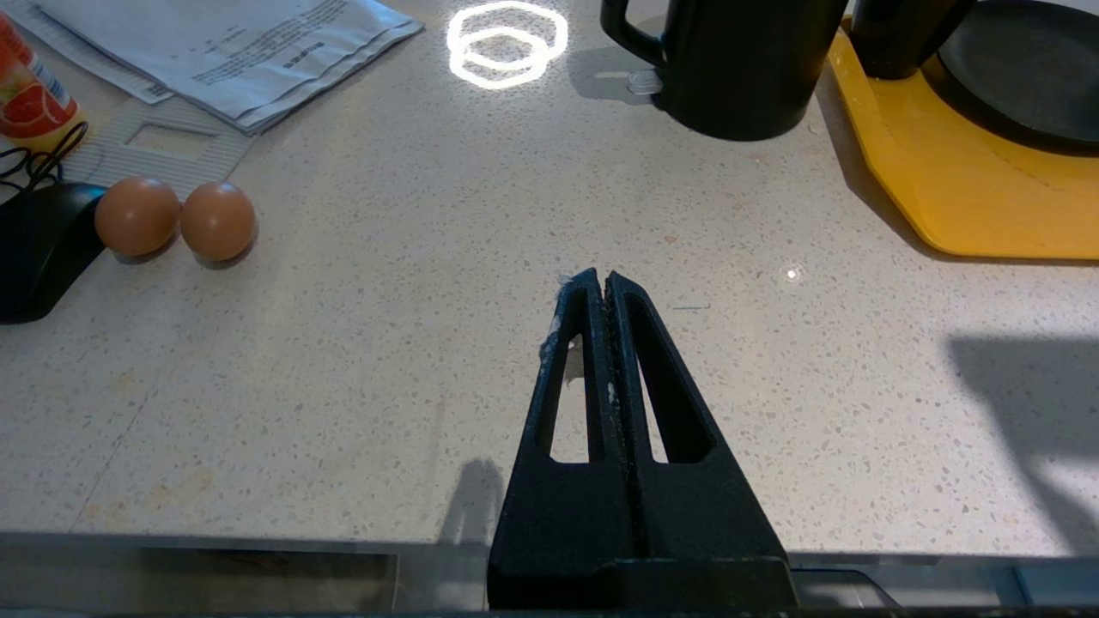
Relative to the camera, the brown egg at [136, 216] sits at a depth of 371 mm.
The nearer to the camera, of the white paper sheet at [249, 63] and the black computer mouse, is the black computer mouse.
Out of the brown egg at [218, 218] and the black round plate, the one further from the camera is the black round plate.
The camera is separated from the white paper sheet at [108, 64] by 498 mm.
